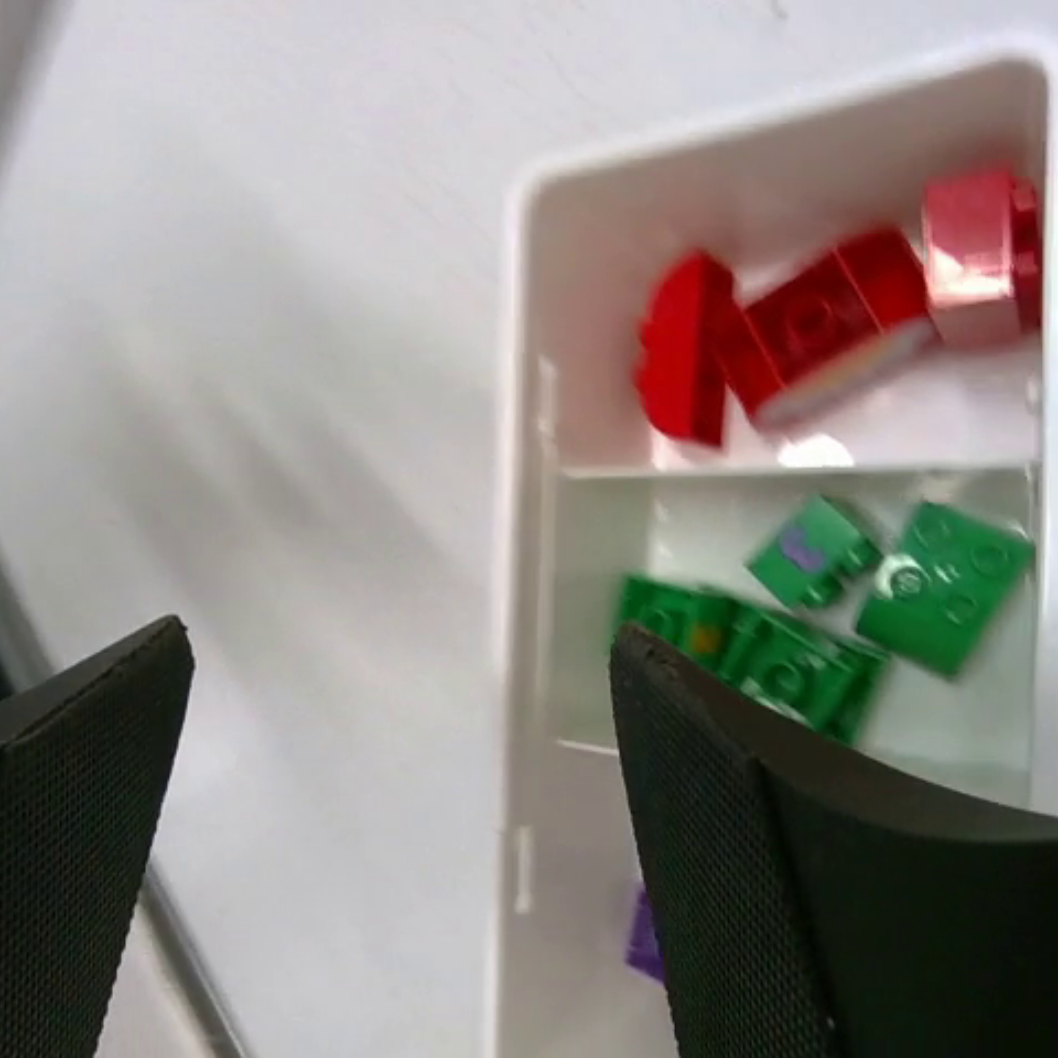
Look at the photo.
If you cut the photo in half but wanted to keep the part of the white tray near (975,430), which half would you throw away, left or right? Left
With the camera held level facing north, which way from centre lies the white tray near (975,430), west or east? East
